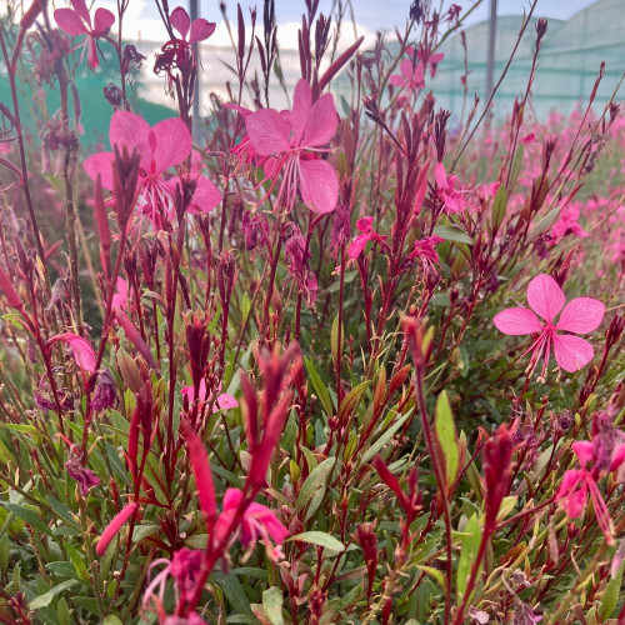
Longest visible extent of the pink flower petal near 300,110? Round it. Spell it out.
Answer: two centimetres
ok so the elongated pink bud near 201,474 and the pink flower petal near 300,110, which one is further away from the camera in this shot
Answer: the pink flower petal
Checking: how far is the elongated pink bud near 201,474 from the pink flower petal near 300,110? Round it. Spell it out.
Answer: thirteen centimetres
